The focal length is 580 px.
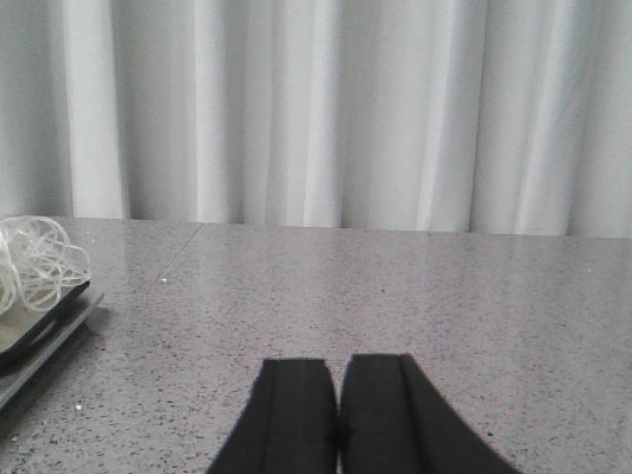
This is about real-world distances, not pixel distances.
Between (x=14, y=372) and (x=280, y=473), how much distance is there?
0.973 feet

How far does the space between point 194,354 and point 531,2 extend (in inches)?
21.47

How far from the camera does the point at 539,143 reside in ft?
2.315

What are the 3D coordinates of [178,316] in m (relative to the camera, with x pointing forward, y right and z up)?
(0.453, -0.106, -0.061)

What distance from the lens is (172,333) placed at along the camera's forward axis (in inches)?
16.77

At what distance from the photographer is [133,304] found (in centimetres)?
47.2

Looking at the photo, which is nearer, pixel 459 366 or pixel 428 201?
pixel 459 366

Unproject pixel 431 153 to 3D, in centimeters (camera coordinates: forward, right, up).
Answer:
(71.2, 14.1, 10.1)

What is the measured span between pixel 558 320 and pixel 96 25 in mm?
571

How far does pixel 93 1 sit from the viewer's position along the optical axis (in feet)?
2.162

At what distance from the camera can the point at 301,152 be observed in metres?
0.720

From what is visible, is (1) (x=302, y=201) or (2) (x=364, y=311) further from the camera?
(1) (x=302, y=201)

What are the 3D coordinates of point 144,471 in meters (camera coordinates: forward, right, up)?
(0.284, -0.083, -0.113)

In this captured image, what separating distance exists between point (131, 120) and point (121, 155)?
4.3 cm

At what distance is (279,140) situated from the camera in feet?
2.361

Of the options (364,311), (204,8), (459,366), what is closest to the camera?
(459,366)

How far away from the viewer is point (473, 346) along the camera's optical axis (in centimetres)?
42.7

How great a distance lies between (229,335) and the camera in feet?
1.396

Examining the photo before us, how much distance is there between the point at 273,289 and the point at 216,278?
0.058 metres

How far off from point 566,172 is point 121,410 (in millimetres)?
599

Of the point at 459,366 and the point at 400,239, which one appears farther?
the point at 400,239

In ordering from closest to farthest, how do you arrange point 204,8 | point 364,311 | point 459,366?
point 459,366, point 364,311, point 204,8

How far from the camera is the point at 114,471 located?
28.3 centimetres
